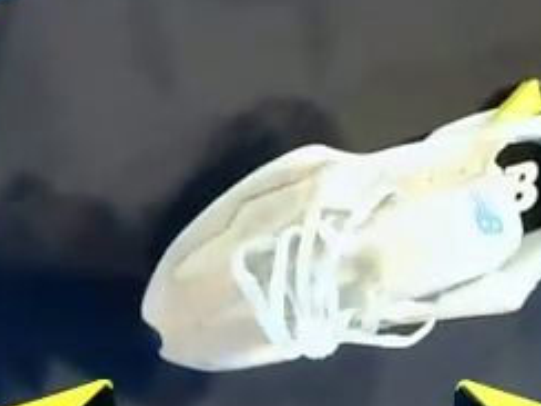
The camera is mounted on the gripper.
- Measuring each object's horizontal distance from the right edge of the image, which is closer, the shoe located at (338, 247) or the tongue?
= the tongue
- If a box is put right beside the tongue on its right-hand side in the picture, is it horizontally closer to the shoe than the tongue is?
= no
